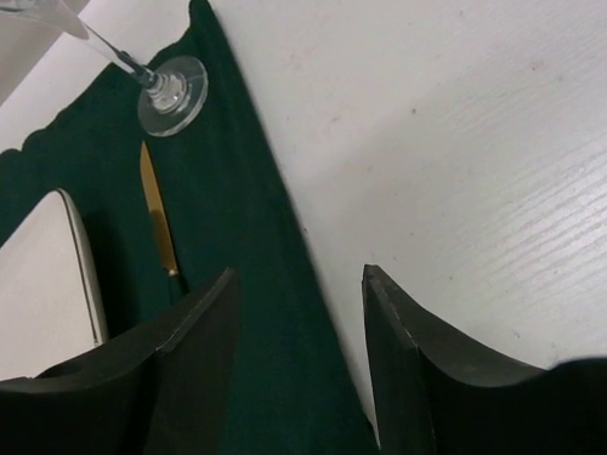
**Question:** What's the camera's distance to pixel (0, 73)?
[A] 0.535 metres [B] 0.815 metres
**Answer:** A

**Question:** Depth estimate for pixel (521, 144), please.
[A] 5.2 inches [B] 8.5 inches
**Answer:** B

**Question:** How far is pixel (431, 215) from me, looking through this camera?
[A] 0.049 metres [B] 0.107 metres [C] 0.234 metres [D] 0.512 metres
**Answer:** C

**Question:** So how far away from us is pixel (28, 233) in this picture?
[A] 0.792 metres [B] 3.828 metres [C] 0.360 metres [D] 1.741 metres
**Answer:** C

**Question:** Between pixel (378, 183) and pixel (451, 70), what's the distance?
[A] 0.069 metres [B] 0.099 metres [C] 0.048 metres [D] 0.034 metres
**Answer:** A

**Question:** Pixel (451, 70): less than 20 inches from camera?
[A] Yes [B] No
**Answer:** A

